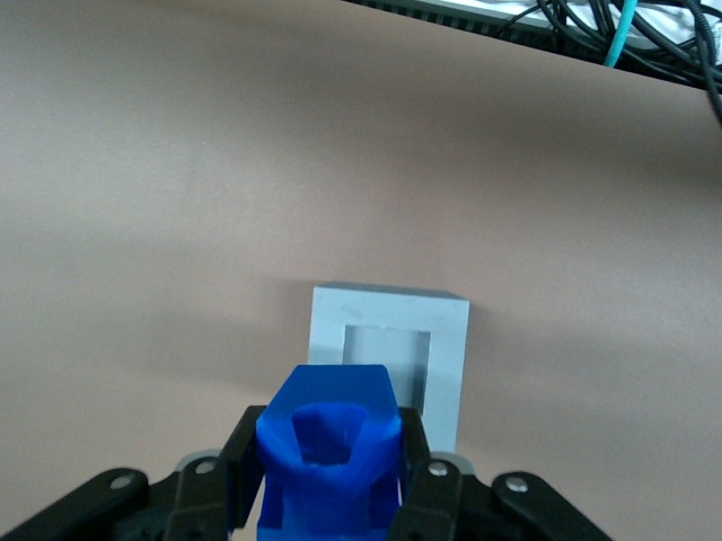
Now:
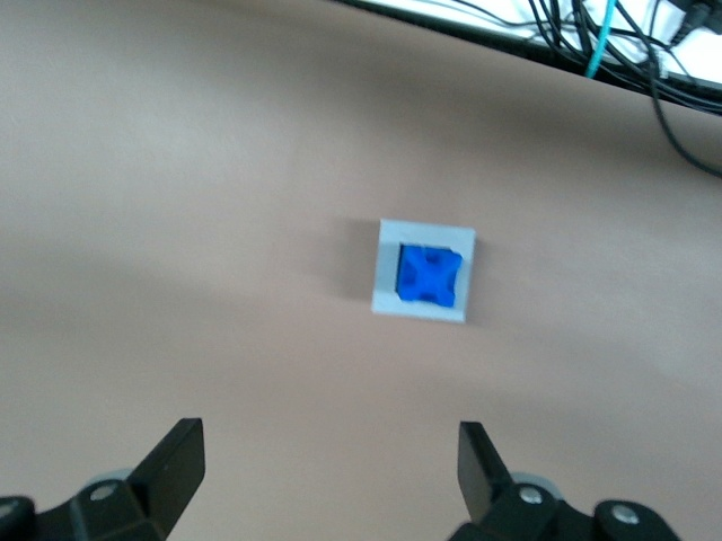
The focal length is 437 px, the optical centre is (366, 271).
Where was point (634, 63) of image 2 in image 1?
[676, 44]
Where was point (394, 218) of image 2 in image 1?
[336, 284]
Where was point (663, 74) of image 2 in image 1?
[720, 59]
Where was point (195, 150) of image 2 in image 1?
[38, 192]
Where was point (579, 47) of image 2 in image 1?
[594, 26]
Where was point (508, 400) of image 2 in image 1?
out of view
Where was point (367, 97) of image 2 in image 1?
[288, 106]
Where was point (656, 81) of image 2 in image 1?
[711, 70]
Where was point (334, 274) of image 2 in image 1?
[249, 369]
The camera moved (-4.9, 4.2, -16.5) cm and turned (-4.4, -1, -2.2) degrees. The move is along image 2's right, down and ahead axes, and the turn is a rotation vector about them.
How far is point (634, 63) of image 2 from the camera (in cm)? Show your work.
Match in image 1: (676, 44)
Lens distortion: small
Without the rotation = (676, 44) rotated by (4.4, 1, 2.2) degrees = (711, 9)
Shift in x = 711 - 634 = 77 px
Pixels from centre = 711 - 366 = 345 px
Depth = (focal length · move right - pixels from centre · move ahead) / shift = (437 · (-4.9) - 345 · (-16.5)) / 77 = (-2141.3 - (-5692.5)) / 77 = 3551.2 / 77 = 46.1 cm
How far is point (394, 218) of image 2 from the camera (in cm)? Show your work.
Match in image 1: (336, 284)
Lens distortion: small
Without the rotation = (336, 284) rotated by (4.4, 1, 2.2) degrees = (344, 249)
Shift in x = 344 - 394 = -50 px
Pixels from centre = 344 - 366 = -22 px
Depth = (focal length · move right - pixels from centre · move ahead) / shift = (437 · (-4.9) - (-22) · (-16.5)) / (-50) = (-2141.3 - 363) / (-50) = -2504.3 / (-50) = 50.1 cm
